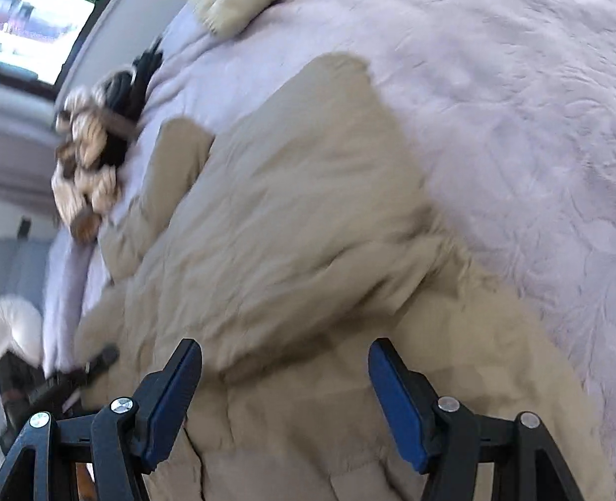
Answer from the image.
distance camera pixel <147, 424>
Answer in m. 0.063 meters
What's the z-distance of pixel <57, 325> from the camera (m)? 0.769 meters
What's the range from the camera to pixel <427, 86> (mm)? 175 millimeters
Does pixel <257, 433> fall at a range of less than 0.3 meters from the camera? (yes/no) yes
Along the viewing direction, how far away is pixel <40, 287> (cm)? 104.2 centimeters
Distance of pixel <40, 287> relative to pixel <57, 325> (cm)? 51.0 centimeters
